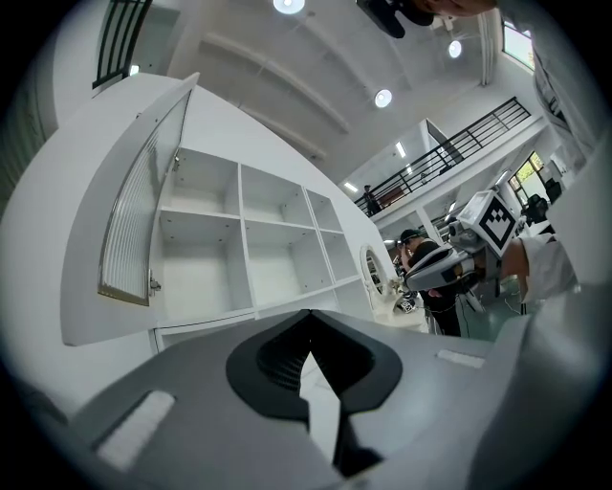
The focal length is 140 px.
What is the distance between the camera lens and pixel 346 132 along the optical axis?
4308 mm

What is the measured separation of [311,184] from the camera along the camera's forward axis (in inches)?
59.70

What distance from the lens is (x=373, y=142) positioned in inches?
167.88

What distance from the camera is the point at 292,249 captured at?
0.892 meters

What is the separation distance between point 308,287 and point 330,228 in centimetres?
46.9

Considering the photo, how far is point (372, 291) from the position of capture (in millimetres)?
1421

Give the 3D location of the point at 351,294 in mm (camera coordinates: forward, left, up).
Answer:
(916, -295, -348)

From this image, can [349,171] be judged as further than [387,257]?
Yes

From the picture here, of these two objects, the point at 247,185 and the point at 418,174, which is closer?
the point at 247,185

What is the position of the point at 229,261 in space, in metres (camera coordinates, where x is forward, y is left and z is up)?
(0.547, 0.318, -0.079)

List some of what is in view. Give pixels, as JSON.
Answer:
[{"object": "small knob", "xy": [154, 284]}, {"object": "door", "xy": [144, 221]}]

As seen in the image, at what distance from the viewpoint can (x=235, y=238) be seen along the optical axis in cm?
50.0

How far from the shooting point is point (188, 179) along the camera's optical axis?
1.780 feet

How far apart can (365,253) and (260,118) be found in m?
4.473

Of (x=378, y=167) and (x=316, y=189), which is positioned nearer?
(x=316, y=189)

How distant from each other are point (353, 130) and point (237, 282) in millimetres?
5962

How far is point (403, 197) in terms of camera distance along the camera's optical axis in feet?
11.795

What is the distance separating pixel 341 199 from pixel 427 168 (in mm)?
4162
